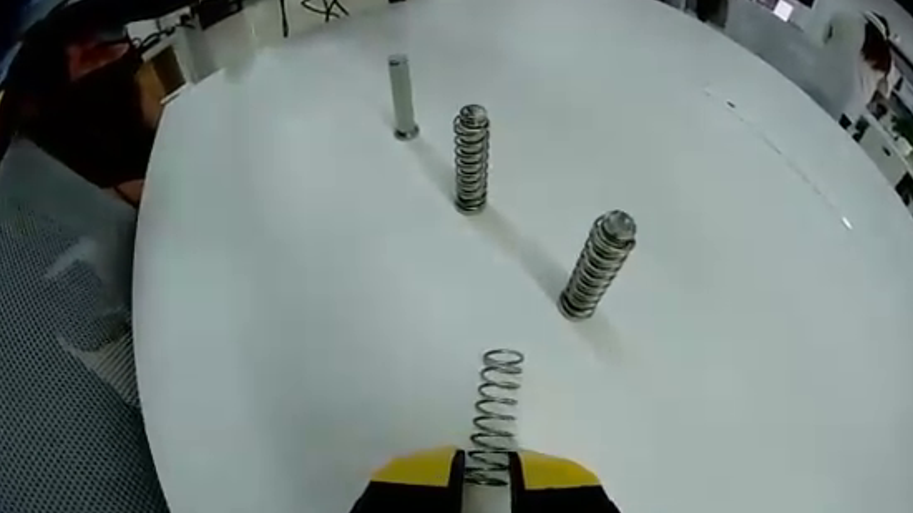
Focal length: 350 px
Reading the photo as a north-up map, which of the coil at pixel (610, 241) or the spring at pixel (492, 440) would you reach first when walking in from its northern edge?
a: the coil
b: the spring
a
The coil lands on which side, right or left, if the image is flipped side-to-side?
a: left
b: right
a
